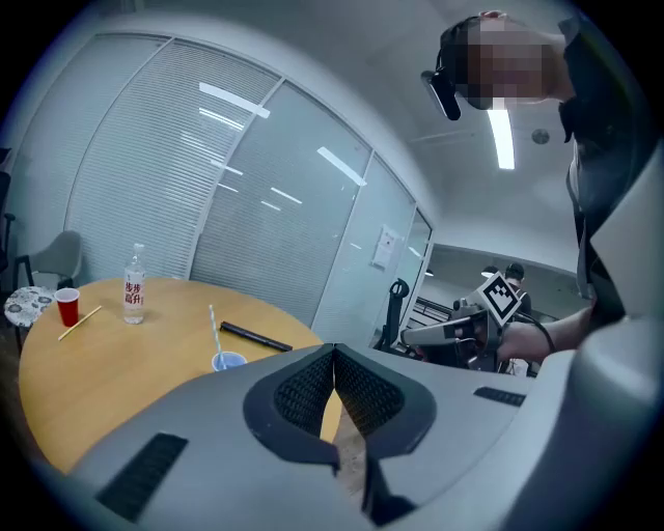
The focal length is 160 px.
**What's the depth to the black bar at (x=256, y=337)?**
Its depth is about 46.7 centimetres.

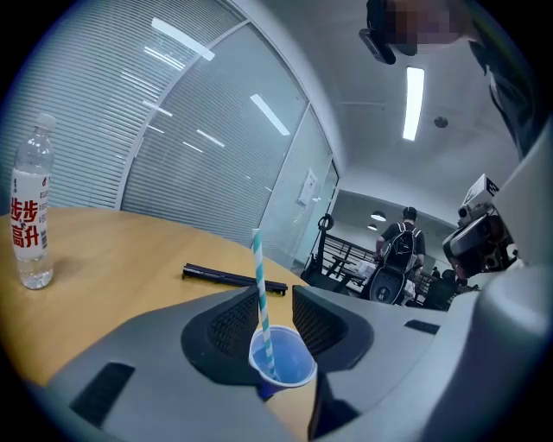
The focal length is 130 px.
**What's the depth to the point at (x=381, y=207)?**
Its depth is about 401.7 centimetres.

